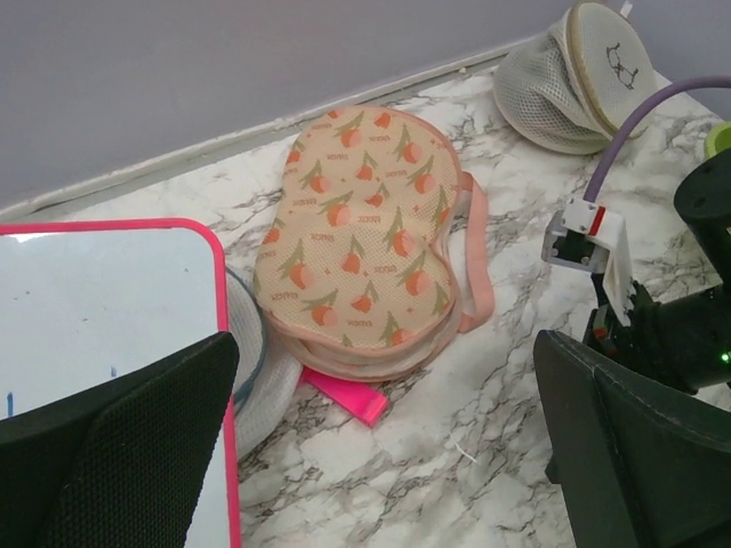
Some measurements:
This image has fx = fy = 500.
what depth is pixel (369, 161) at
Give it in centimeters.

It's about 53.1cm away.

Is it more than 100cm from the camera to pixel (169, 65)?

No.

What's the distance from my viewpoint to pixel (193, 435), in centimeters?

Its depth is about 12.2cm.

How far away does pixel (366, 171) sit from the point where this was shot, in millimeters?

I'd estimate 523mm.

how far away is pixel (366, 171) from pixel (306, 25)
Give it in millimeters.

About 174mm apart.

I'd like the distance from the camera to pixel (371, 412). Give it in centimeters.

39.3cm, roughly.

